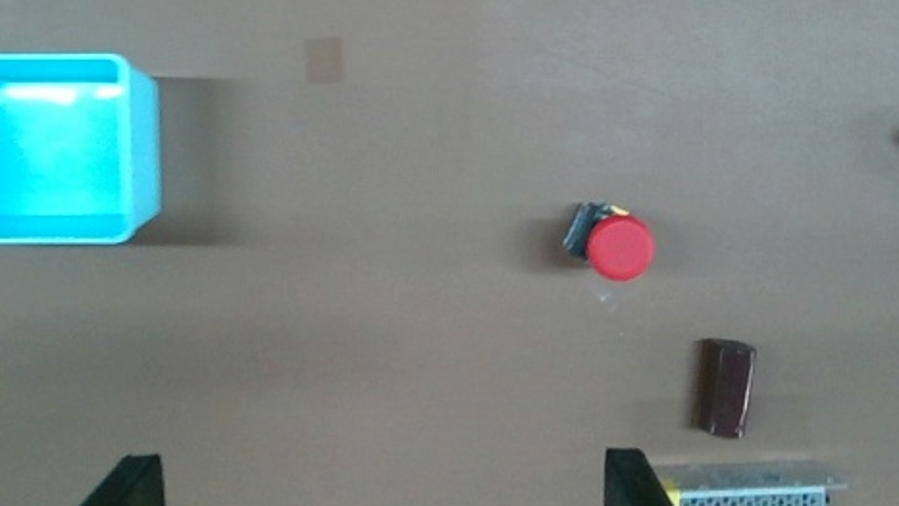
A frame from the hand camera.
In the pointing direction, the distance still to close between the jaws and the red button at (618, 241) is 27 cm.
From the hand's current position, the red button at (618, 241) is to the right.
